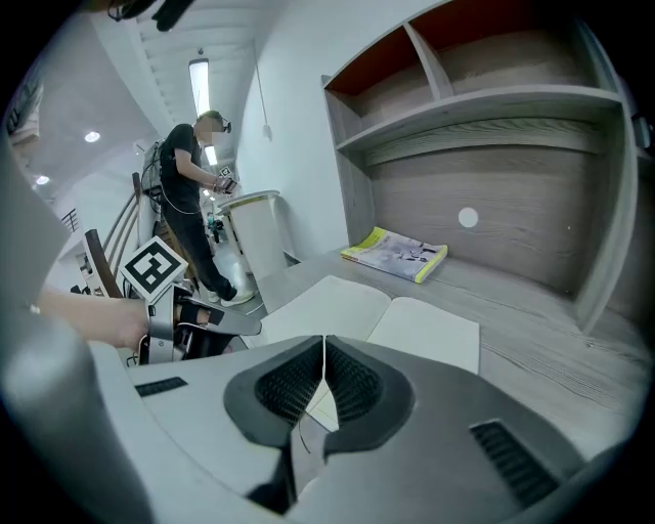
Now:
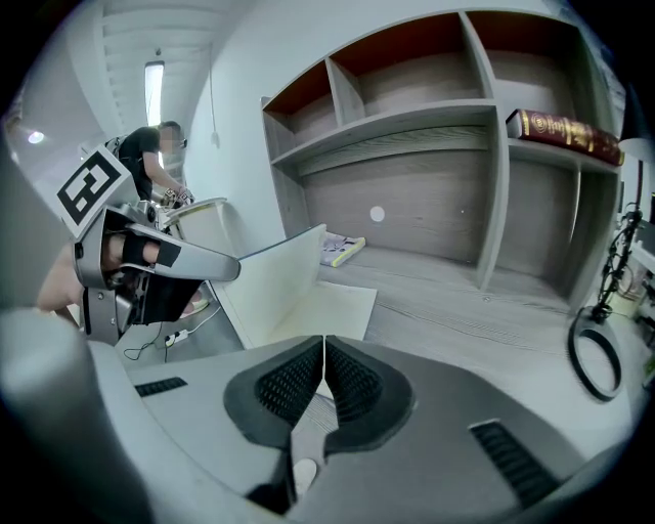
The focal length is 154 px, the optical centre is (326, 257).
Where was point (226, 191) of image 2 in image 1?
[280, 184]
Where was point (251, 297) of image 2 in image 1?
hidden
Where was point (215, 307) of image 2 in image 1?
[259, 301]
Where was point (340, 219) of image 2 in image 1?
[418, 220]
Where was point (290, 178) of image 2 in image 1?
[357, 167]
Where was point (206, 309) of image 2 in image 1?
[251, 301]
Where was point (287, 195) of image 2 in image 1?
[353, 188]
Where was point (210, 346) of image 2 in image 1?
hidden
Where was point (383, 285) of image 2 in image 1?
[485, 316]
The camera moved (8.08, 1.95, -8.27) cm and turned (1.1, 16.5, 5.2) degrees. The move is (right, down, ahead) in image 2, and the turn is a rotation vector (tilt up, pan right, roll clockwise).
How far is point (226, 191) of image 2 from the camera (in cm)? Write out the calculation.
Same point in image 1: (280, 184)
Lens distortion: too large to triangulate
Estimated depth ≈ 131.6 cm
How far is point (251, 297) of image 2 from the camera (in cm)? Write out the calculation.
Same point in image 1: hidden, so can't triangulate
Estimated depth ≈ 16.5 cm
